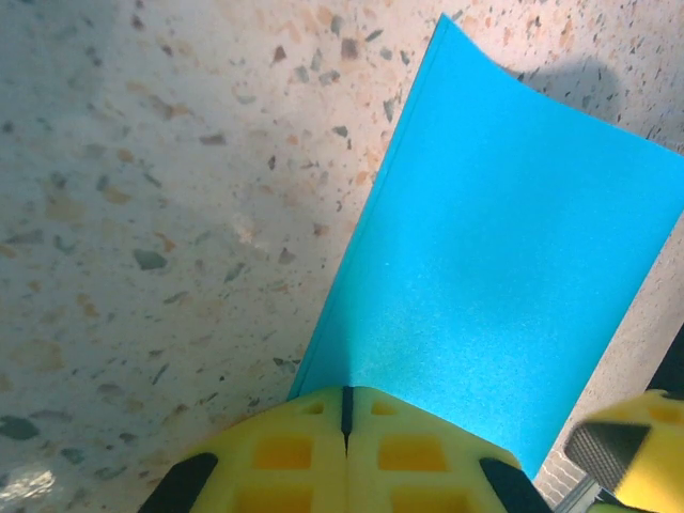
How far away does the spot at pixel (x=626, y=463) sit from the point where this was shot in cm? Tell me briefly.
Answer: 13.5 centimetres.
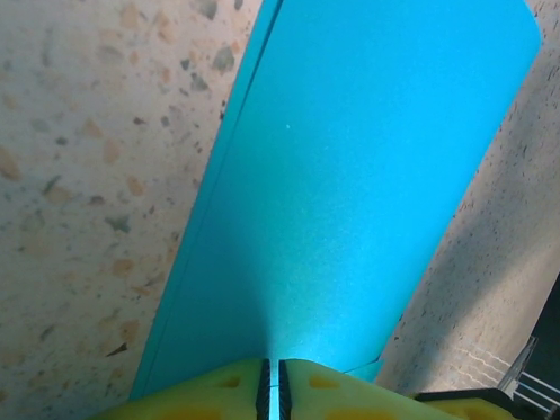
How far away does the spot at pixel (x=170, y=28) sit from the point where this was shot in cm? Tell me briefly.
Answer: 5.2 centimetres.
